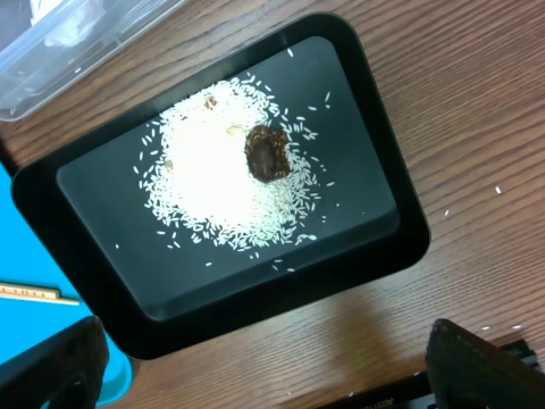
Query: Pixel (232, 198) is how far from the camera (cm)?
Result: It's 30.2 cm away.
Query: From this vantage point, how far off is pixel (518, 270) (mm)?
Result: Its depth is about 317 mm.
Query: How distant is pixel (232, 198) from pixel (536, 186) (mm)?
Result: Close to 241 mm.
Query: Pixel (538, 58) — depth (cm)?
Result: Somewhere near 26.0 cm.
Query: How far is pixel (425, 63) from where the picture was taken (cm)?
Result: Roughly 26.4 cm.
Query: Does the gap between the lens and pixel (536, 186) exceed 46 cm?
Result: No.
